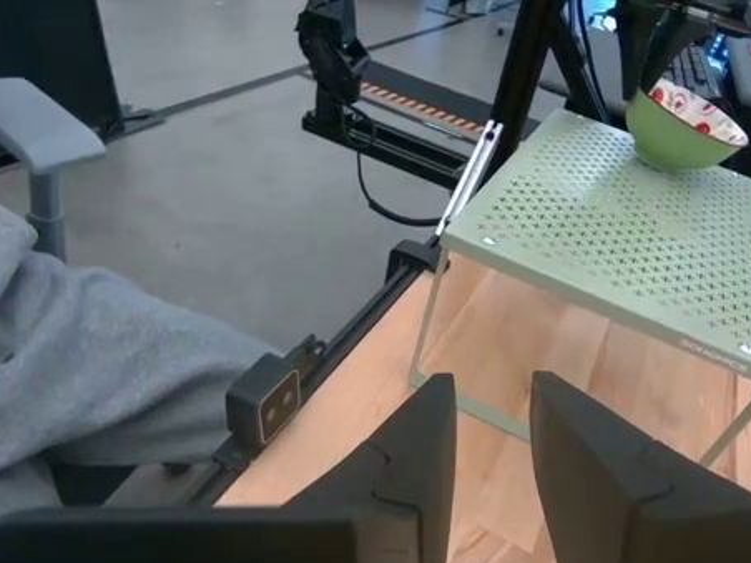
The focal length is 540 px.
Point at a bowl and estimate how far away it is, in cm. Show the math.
Pixel: (688, 135)
Opposite edges: (632, 102), (720, 161)
Size in pixels = sqrt((720 - 632)^2 + (161 - 102)^2) = 106 px
Real size ≈ 9.4 cm
Distance = focal length * real size / size in pixels = 540 * 9.4 / 106 = 47.9 cm
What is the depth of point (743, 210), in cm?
48.6
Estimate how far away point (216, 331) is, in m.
0.71
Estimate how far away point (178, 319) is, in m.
0.70
